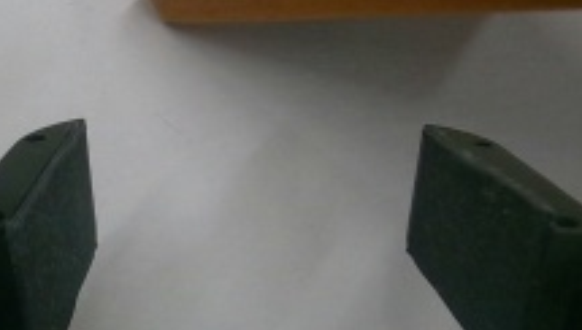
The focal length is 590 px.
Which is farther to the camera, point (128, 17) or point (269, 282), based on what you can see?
point (128, 17)

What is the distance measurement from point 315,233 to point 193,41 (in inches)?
2.39

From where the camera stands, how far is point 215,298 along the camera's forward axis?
0.122 metres

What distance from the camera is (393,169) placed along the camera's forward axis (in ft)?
0.495

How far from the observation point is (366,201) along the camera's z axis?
14.4 cm

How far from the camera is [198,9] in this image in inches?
5.75

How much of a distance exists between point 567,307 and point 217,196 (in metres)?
0.078

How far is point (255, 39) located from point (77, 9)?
48mm

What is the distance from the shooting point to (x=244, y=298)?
12.4 cm

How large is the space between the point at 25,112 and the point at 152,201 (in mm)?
38

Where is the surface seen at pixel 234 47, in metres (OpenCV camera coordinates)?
(-0.016, -0.032, 0.158)

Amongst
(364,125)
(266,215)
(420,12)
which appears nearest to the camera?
(420,12)

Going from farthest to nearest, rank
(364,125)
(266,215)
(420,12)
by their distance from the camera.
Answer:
(364,125), (266,215), (420,12)

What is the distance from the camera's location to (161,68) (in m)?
0.148

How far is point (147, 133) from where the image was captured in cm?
13.8

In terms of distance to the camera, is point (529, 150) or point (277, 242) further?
point (529, 150)

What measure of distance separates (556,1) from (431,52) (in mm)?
76

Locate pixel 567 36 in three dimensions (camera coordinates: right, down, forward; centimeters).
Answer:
(8.3, -3.9, 19.2)

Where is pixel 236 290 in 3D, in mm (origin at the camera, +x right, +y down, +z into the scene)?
(-12, 27, 124)

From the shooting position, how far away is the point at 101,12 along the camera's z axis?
0.501ft

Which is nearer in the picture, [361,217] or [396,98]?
[361,217]

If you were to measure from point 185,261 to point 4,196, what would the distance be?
0.056 meters

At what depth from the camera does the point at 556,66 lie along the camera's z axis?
0.184 meters
